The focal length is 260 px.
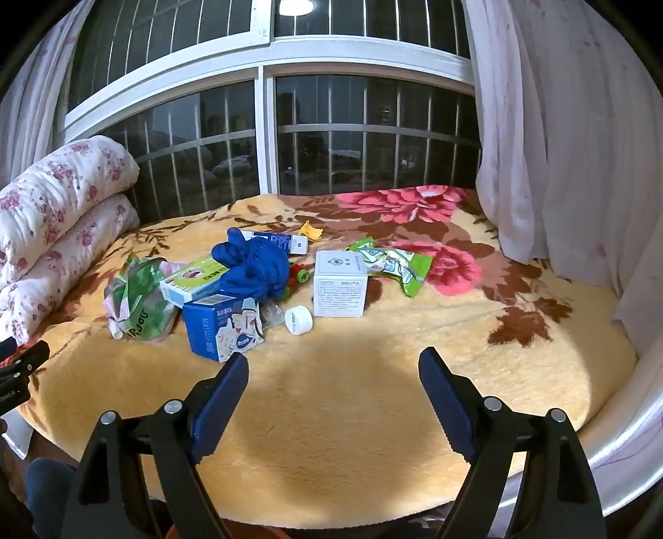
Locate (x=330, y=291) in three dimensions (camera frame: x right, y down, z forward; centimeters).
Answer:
(-0.4, 0.4, 29.1)

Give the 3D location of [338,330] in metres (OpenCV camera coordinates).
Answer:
(0.006, 0.048, 0.286)

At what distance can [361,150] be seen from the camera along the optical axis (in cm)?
72.5

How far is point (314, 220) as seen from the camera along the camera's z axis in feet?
1.864

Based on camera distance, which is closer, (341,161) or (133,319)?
(133,319)

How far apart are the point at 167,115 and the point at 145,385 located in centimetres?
86.9

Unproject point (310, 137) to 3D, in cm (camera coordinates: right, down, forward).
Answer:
(-7.2, -46.9, 69.0)

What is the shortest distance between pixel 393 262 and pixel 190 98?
0.829 metres

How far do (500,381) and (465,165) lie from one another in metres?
0.838

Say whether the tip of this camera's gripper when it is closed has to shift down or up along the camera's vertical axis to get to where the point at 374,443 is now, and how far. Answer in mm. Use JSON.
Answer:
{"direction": "down", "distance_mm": 74}

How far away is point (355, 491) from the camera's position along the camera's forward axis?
0.129m

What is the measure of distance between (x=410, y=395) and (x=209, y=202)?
0.859 m

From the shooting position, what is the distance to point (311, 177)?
2.512 ft

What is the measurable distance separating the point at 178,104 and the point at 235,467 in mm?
957

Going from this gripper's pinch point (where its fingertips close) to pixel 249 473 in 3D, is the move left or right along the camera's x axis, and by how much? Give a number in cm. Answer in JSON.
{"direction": "left", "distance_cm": 5.9}

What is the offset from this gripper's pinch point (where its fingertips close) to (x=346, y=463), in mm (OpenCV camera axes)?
(8, 83, 15)

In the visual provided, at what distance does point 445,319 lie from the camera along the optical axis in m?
0.295

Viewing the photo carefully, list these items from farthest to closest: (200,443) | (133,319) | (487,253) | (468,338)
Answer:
(487,253), (468,338), (133,319), (200,443)

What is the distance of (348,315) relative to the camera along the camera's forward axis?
1.016 ft

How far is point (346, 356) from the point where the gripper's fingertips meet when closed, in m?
0.112

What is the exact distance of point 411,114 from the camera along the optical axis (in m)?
0.655

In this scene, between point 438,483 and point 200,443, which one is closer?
point 200,443

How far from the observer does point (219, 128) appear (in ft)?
2.095

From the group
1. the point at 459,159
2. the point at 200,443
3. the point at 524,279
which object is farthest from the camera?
the point at 459,159

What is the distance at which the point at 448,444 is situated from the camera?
14.9 cm

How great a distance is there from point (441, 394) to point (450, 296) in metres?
0.293
